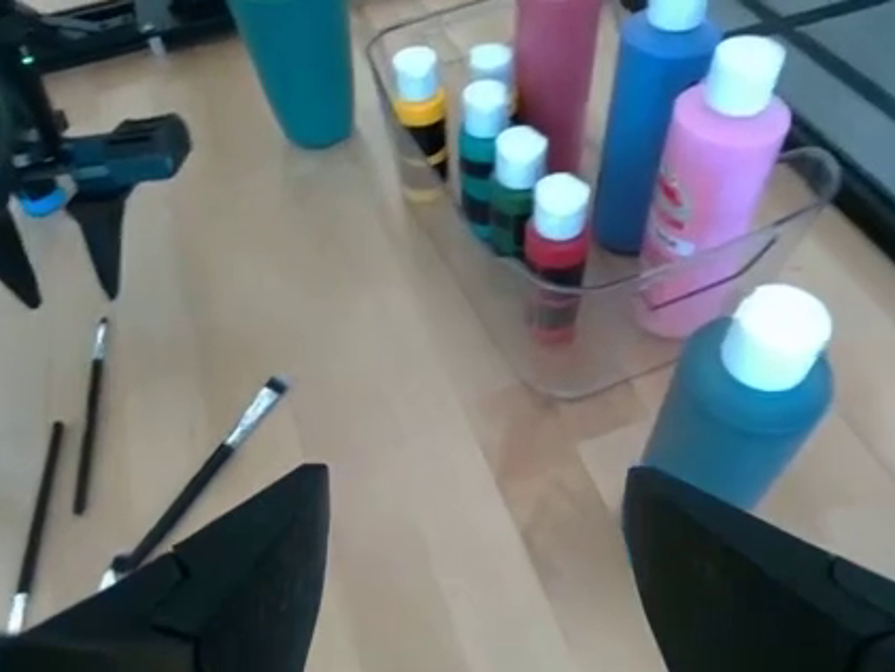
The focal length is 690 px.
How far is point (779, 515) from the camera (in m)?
0.344
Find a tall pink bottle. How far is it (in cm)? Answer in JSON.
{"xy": [558, 56], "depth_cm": 40.6}
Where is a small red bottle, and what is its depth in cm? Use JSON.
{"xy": [558, 226], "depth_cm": 34.4}
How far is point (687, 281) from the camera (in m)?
0.338
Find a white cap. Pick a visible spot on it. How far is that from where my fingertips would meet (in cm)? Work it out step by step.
Where the fingertips would meet: at (486, 496), depth ≈ 10.9 cm
White cap: at (779, 330), depth ≈ 21.0 cm
Forward = object depth - fingertip depth = 21.0 - 10.9 = 10.1 cm
Right of the fingertips ≈ 9.9 cm
Down from the fingertips ≈ -3.3 cm
Distance = sqrt(forward^2 + right^2 + down^2) = sqrt(10.1^2 + 9.9^2 + (-3.3)^2) = 14.5 cm
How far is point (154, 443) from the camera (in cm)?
39.7
